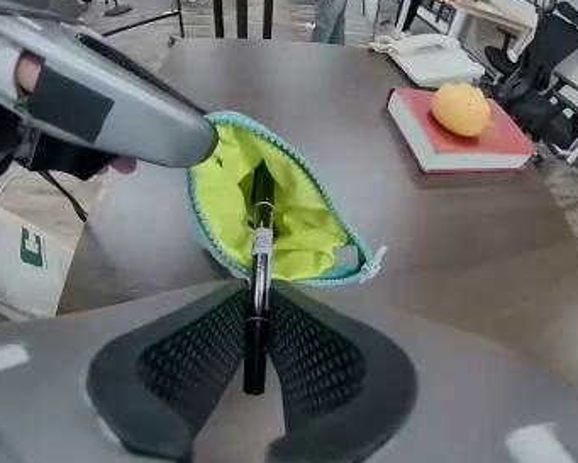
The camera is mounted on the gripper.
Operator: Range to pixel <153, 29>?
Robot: Roughly 203.5 centimeters from the viewpoint.
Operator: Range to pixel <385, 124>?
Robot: Roughly 42.4 centimeters from the viewpoint.
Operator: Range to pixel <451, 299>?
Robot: Roughly 29.2 centimeters from the viewpoint.
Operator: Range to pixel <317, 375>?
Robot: Roughly 9.1 centimeters from the viewpoint.
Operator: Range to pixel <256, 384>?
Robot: Roughly 12.3 centimeters from the viewpoint.
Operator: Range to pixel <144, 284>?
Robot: Roughly 25.3 centimeters from the viewpoint.
